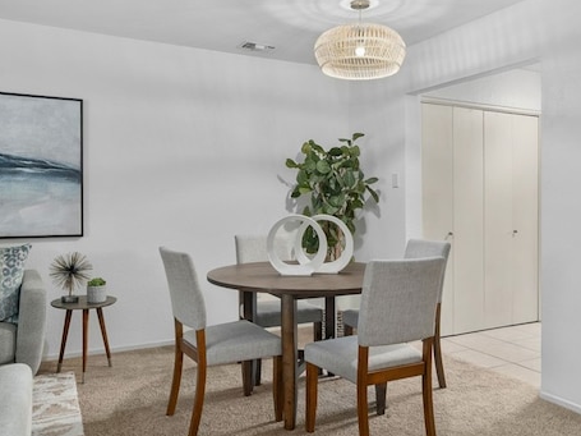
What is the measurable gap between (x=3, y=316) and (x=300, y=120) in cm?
290

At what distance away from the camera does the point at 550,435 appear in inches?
105

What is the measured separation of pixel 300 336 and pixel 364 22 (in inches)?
104

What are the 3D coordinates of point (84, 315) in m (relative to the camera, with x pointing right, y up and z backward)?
(-1.35, -0.64, -3.66)

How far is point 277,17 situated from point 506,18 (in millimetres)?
1516

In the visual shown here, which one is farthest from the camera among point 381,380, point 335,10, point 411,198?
point 411,198

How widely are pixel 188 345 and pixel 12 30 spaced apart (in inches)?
105

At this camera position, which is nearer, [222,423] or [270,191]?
[222,423]

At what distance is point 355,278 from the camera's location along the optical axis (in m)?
2.95

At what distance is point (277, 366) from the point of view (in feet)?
9.37

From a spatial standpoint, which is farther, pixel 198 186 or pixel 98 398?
pixel 198 186

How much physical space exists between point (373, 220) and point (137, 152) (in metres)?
2.09

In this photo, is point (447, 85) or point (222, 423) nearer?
point (222, 423)

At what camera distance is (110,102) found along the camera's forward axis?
423cm

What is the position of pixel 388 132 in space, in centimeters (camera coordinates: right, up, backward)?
(85, 74, -461)

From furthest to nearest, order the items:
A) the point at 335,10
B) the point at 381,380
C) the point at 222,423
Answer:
the point at 335,10 → the point at 222,423 → the point at 381,380

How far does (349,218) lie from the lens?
4.68 metres

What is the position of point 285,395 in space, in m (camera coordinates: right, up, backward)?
(-0.02, -0.89, -2.76)

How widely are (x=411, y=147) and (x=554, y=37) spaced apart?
1.50 meters

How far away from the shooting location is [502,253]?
16.1 ft

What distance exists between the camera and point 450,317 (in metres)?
4.62

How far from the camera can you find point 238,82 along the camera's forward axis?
471 centimetres

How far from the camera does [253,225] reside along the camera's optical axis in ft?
15.8
